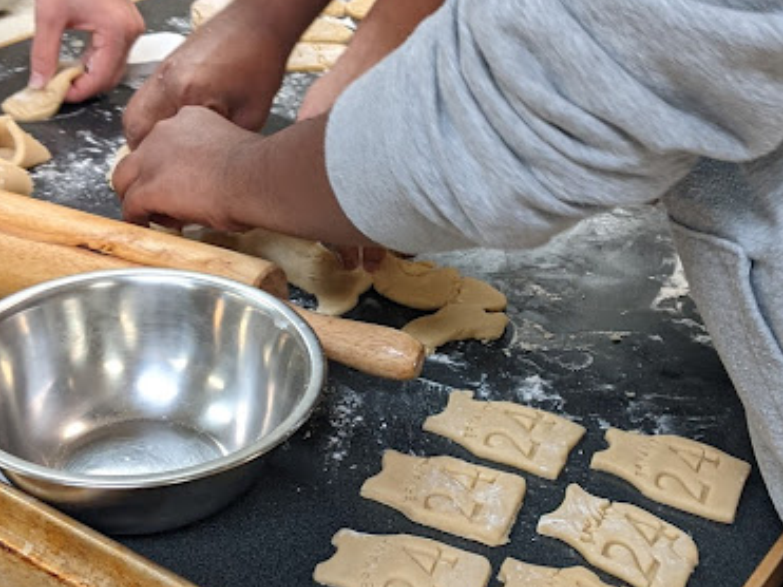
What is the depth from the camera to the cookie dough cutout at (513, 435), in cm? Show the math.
Edges: (427, 418), (566, 461)
True span across the view ≈ 12.1 cm
Span in pixels = √((566 − 427)² + (461 − 418)²) = 145 px
Focal length ≈ 1220 px
Distance = focal length × true span / span in pixels = 1220 × 12.1 / 145 = 101.8 cm
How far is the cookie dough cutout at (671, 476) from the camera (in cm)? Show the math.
Edges: (595, 453), (740, 501)
True span across the view ≈ 12.3 cm
Span in pixels = √((740 − 595)² + (501 − 453)²) = 153 px
Distance = focal length × true span / span in pixels = 1220 × 12.3 / 153 = 98.1 cm
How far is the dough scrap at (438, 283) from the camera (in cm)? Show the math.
Edges: (372, 276), (506, 305)
True span across the view ≈ 13.2 cm
Span in pixels = √((506 − 372)² + (305 − 276)²) = 137 px
Distance = focal length × true span / span in pixels = 1220 × 13.2 / 137 = 117.5 cm
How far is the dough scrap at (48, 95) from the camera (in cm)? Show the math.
Edges: (1, 112), (81, 72)
True span across the view ≈ 10.3 cm
Span in pixels = √((81 − 1)² + (112 − 72)²) = 89 px
Distance = focal length × true span / span in pixels = 1220 × 10.3 / 89 = 141.2 cm
